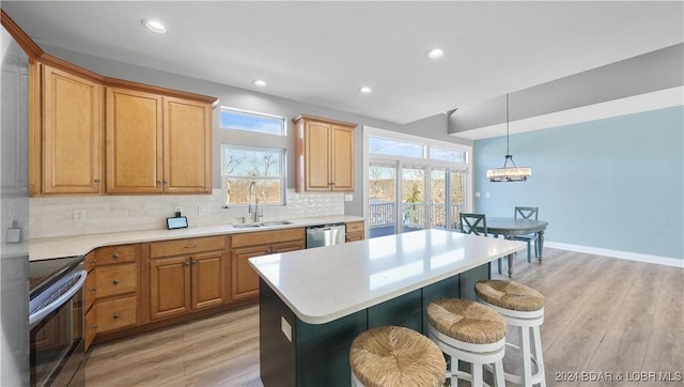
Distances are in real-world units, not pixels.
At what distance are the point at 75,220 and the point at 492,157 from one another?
7887mm

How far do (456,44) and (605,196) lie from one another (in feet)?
16.9

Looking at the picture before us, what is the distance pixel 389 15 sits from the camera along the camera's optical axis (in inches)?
75.8

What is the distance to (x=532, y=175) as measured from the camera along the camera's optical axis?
6.00 m

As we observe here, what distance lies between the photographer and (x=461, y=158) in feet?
22.5

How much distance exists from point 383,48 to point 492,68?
4.34 ft

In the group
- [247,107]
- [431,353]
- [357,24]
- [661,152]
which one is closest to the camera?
[431,353]

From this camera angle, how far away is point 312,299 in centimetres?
109

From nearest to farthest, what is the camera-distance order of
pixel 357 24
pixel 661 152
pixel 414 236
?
pixel 357 24 < pixel 414 236 < pixel 661 152

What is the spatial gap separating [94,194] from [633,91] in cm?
675

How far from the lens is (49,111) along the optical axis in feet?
6.56

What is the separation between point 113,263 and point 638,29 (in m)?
4.79

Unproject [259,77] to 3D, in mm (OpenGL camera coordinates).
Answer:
(-981, 1374, -3021)

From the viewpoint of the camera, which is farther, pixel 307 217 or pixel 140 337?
pixel 307 217

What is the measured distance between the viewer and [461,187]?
6.87 meters

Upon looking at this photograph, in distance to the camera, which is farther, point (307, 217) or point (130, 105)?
point (307, 217)

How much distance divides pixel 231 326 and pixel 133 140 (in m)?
2.08

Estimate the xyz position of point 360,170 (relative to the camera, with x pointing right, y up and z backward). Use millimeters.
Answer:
(335, 412, -4570)

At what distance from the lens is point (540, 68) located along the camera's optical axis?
2.78 meters

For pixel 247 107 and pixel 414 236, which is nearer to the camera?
pixel 414 236

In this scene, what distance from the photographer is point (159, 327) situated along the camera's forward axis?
2.48m

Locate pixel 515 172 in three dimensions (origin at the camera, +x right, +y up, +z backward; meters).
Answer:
(2.93, 0.35, -4.30)

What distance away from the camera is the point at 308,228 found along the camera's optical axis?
3.25m
